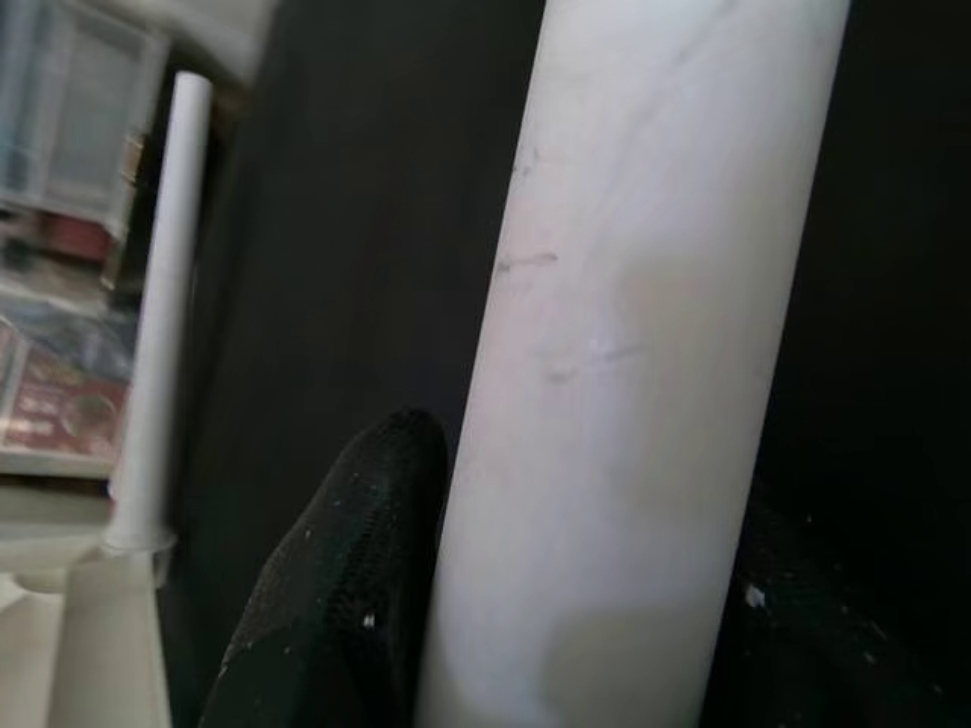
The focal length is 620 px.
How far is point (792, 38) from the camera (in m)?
0.059
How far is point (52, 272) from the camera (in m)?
0.953
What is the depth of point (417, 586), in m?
0.068
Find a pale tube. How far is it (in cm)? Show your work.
Position in the image: (672, 125)
Edges: (481, 333), (768, 390)
Size in pixels = √((768 - 481)² + (390 - 333)²) = 293 px
Real size ≈ 3.0 cm
Depth = focal length · real size / size in pixels = 620 · 3.0 / 293 = 6.3 cm
